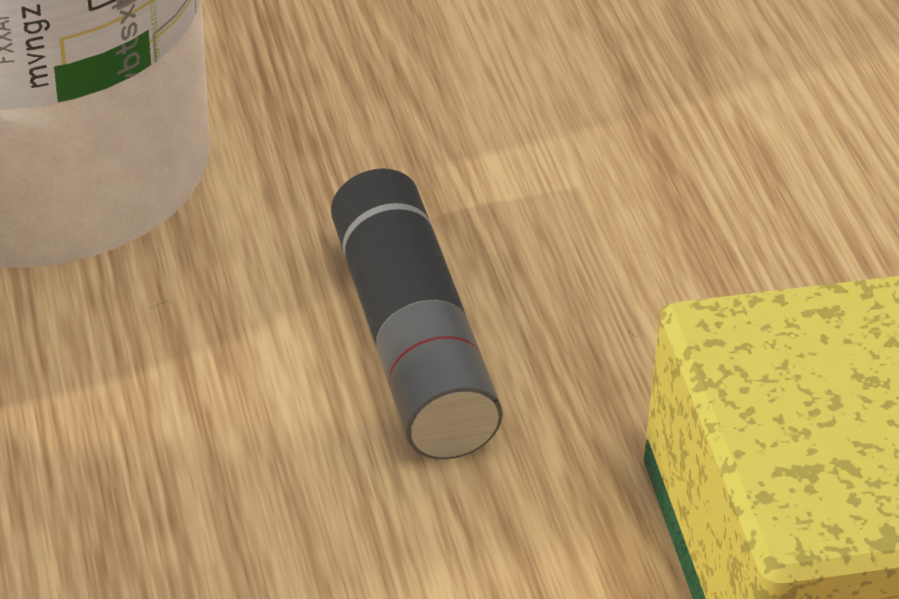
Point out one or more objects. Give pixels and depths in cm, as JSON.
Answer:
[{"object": "battery", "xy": [415, 315], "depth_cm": 44.4}]

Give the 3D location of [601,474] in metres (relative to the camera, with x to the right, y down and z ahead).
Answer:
(0.028, 0.032, 0.439)

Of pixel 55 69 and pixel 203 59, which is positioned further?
pixel 203 59

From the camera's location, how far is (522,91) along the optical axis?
0.526m

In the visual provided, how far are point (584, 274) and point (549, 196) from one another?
0.026 metres

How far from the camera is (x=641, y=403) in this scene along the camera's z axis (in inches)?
17.85

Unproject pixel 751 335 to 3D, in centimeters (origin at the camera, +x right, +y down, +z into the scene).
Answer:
(5.2, 0.6, 41.0)

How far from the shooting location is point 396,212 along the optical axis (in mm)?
465

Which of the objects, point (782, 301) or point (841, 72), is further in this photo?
point (841, 72)

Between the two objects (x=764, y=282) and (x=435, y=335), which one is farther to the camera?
(x=764, y=282)

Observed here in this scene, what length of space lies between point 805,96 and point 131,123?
0.504 feet

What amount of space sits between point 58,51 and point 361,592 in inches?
4.62

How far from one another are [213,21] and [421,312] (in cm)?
12.8

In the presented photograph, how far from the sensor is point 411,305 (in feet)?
1.462

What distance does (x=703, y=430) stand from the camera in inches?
15.57

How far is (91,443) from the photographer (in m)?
0.442

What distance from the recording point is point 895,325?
16.24 inches

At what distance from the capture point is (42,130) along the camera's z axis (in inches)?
17.97
